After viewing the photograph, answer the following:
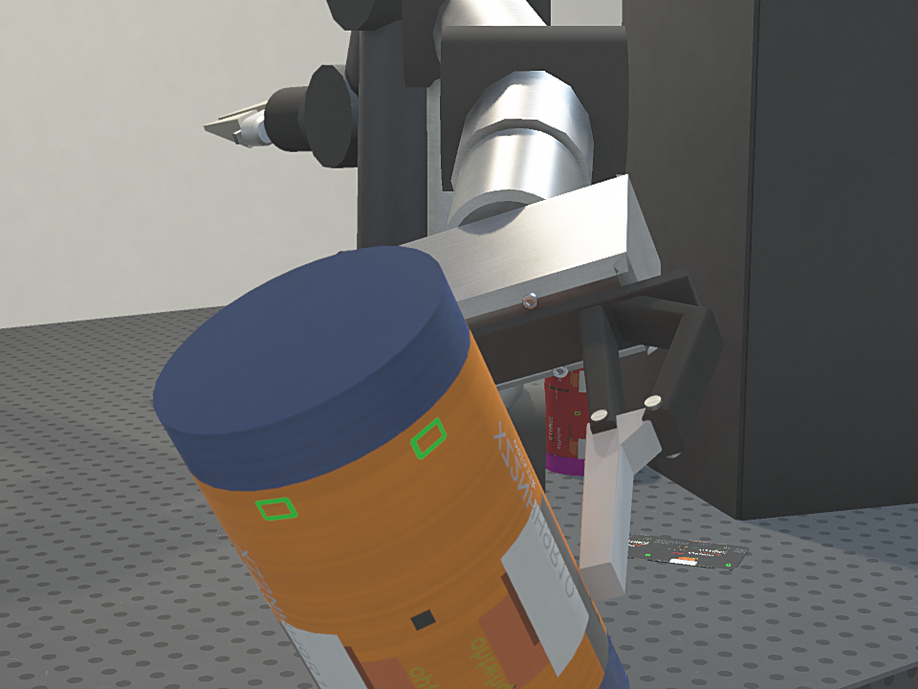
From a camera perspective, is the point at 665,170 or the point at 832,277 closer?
the point at 832,277

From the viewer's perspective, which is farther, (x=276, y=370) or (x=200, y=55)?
(x=200, y=55)

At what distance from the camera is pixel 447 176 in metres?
0.616

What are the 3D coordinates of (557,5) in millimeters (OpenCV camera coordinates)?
(267, -914, 4051)

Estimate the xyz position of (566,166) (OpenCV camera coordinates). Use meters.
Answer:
(0.039, -0.065, 0.548)

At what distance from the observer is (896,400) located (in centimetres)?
117.7

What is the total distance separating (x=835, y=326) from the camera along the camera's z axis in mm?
1149

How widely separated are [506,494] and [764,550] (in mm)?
796

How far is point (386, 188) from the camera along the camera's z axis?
1.162 m

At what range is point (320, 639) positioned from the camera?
32.9cm

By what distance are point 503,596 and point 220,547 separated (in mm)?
791

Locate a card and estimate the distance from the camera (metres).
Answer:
(686, 552), 1.078 metres

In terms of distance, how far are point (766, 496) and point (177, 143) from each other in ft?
8.480

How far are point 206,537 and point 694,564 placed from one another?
14.12 inches

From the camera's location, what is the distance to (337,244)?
3788 millimetres

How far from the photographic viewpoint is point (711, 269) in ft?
3.842

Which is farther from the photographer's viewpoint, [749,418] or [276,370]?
[749,418]

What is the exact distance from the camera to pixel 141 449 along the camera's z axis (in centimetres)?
136.7
